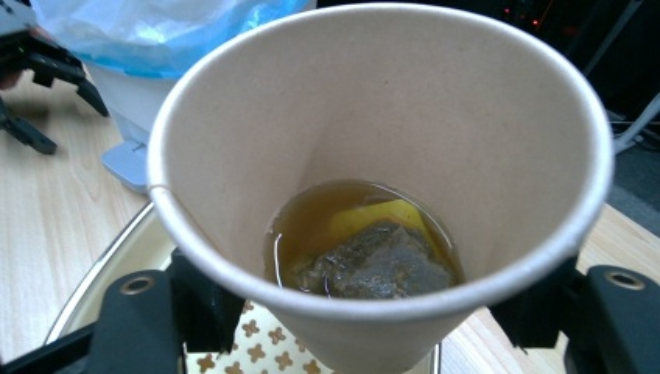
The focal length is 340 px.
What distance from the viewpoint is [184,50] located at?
0.201 m

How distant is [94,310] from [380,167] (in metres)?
0.128

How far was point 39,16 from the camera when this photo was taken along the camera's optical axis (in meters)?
0.219

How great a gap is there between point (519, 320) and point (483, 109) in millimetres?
51

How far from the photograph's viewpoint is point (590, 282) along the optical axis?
0.063m

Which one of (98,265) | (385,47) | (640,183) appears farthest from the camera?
(640,183)

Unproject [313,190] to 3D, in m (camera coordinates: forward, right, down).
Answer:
(0.143, -0.007, 0.002)

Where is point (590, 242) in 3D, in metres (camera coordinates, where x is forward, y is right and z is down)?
(0.341, 0.265, 0.057)

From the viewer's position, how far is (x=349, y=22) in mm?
90

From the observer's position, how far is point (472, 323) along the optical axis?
0.272m

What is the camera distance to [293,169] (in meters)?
0.128

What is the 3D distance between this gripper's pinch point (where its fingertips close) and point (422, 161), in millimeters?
31

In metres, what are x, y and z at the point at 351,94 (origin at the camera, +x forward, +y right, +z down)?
(0.109, 0.007, -0.030)

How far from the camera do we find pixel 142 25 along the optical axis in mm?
192

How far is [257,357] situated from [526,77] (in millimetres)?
140

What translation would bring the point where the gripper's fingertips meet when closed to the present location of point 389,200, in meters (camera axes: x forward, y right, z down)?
(0.031, 0.017, -0.001)

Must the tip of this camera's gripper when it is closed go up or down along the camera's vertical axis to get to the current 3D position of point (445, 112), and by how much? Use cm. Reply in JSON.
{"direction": "up", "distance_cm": 2.8}

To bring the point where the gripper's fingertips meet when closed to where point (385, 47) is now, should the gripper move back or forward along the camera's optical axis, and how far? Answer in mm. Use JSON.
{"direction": "back", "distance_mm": 19}

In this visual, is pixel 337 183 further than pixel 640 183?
No

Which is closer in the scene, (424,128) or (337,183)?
(424,128)

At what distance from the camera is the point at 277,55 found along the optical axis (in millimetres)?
90

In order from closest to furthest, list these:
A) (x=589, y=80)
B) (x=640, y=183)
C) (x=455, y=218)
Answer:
(x=455, y=218), (x=640, y=183), (x=589, y=80)

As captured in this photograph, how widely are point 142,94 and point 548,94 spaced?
10.20 inches

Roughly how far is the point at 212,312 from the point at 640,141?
7.105 feet

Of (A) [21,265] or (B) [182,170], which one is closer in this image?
(B) [182,170]

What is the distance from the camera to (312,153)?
0.424 ft
